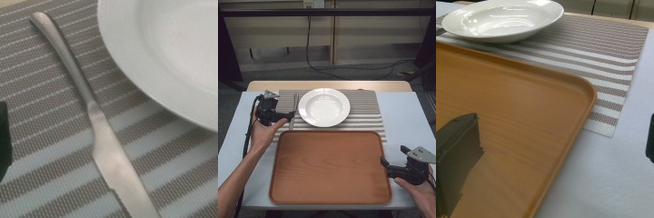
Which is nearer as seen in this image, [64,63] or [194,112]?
[194,112]

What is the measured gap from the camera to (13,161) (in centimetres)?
18.3

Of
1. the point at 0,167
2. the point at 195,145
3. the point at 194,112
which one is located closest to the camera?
the point at 0,167

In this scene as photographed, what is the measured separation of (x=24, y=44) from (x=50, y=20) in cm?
3.0

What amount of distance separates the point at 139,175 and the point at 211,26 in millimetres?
146

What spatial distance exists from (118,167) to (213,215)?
61 mm

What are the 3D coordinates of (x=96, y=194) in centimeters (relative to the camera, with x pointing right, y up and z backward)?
(-0.7, -5.1, -17.5)

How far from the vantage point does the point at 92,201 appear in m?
0.173

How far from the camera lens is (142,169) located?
18.5cm

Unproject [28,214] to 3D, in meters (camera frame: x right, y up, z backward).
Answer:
(-0.046, -0.060, -0.167)

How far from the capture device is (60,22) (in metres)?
0.251

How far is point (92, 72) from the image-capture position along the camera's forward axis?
22.4 cm

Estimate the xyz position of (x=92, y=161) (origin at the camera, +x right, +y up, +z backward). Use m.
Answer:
(-0.010, -0.033, -0.186)

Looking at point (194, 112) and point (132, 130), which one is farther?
point (132, 130)

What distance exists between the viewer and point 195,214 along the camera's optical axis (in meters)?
0.173

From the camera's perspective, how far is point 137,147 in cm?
19.3

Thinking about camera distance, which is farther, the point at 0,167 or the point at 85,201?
the point at 85,201

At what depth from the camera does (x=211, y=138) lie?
0.199 metres

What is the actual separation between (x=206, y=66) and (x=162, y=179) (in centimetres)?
9.8

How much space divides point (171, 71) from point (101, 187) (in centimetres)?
9.4

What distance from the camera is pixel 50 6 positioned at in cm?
26.1

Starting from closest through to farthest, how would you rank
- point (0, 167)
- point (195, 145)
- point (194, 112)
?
point (0, 167) → point (194, 112) → point (195, 145)

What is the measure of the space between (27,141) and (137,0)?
5.45 inches
